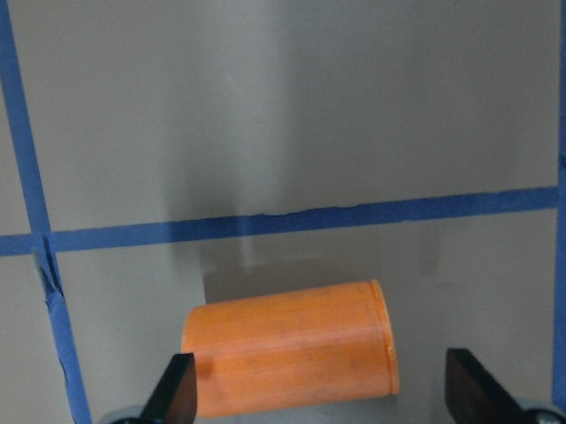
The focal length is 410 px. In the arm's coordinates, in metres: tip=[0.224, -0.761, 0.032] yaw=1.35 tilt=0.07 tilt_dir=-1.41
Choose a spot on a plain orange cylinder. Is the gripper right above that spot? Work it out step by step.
Plain orange cylinder: at (313, 346)
Going straight down, the gripper lands at: (317, 360)
Error right in the picture ≈ -0.002 m
Error up in the picture ≈ 0.007 m
Picture right, in the arm's axes = (cos(yaw), sin(yaw)) = (cos(1.35), sin(1.35)) = (0.219, 0.976)
Picture up, in the arm's axes = (-sin(yaw), cos(yaw)) = (-0.976, 0.219)
Move = error right × picture right + error up × picture up = -0.002 × (0.219, 0.976) + 0.007 × (-0.976, 0.219) = (-0.007, 0.000) m
New position = tip + move = (0.224, -0.761) + (-0.007, 0.000) = (0.217, -0.761) m
Distance to move = √((-0.007)² + 0.000²) = 0.007 m
Lined up (within 0.02 m)? 0.007 < 0.02, so yes
